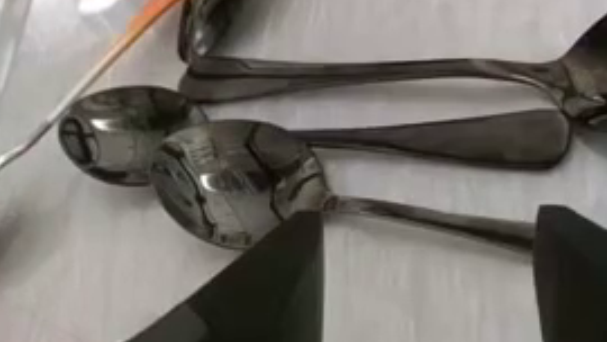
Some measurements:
**What's the depth of the spot at pixel [408, 32] in this frame? Reply in plain English.**
It's about 9 inches away.

**Distance from the spot at pixel [520, 241] to the spot at pixel [551, 16]? Reply in plain English.**
I'd say 3 inches.

**Which is nearer to us in this shot, the spot at pixel [97, 172] or the spot at pixel [327, 253]? Reply in plain English.**
The spot at pixel [327, 253] is closest.

**Please report the distance between the lens and the spot at pixel [46, 235]. Reply in plain English.**
Close to 10 inches.

